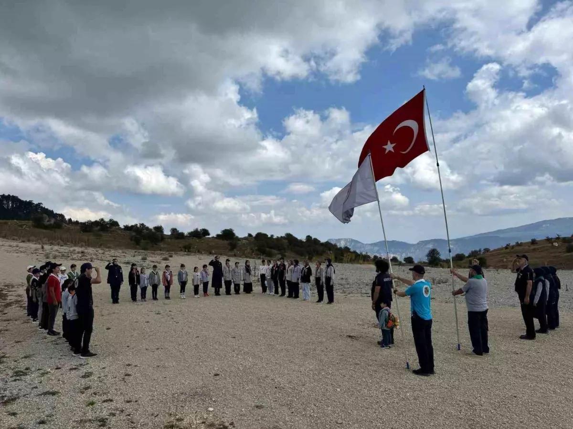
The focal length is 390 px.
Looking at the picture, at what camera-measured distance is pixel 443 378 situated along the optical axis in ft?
21.8

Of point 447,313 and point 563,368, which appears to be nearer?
point 563,368

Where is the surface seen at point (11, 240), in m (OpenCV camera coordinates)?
(-29.24, 2.72, 41.75)

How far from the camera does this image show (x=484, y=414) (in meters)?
5.26

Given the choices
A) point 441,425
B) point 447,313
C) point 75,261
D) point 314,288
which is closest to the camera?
point 441,425

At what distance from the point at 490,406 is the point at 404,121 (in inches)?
221

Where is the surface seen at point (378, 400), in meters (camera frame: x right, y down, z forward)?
(1.35, 2.74, 5.78)

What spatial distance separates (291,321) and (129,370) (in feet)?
18.3

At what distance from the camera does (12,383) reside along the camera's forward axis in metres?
6.63

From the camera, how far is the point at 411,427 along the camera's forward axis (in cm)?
495

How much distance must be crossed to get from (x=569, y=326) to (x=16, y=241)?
4616cm

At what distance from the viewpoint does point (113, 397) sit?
19.5ft

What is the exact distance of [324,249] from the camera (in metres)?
65.1

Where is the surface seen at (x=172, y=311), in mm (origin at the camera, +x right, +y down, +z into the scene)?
(-4083, 3486, 14008)

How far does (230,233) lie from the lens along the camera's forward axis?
69688mm

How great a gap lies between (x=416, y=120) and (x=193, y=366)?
6.74m

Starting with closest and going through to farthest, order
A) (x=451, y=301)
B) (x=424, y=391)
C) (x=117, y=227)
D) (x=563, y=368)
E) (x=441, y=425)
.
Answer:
(x=441, y=425) → (x=424, y=391) → (x=563, y=368) → (x=451, y=301) → (x=117, y=227)

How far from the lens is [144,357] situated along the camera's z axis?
8.10 metres

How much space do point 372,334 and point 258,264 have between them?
94.5 ft

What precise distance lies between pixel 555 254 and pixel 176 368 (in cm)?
4590

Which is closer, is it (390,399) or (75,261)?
(390,399)

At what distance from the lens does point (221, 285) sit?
19.6 metres

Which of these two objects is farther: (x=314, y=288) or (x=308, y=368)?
(x=314, y=288)
